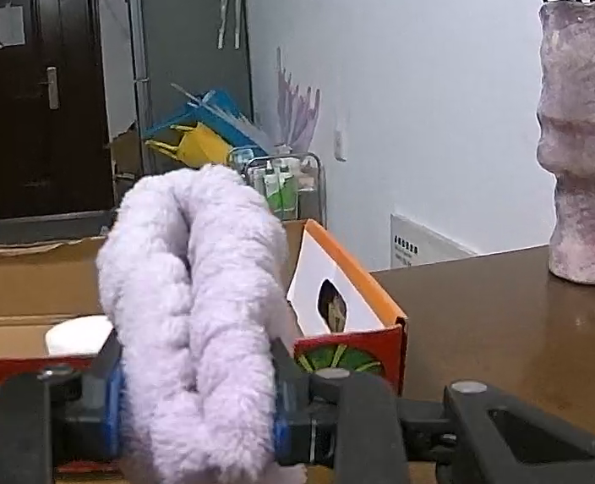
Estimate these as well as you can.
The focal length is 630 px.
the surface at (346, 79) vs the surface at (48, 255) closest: the surface at (48, 255)
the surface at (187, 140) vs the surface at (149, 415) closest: the surface at (149, 415)
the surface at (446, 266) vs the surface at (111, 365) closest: the surface at (111, 365)
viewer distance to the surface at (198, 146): 2.544 m
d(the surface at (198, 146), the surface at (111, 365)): 2.497 m
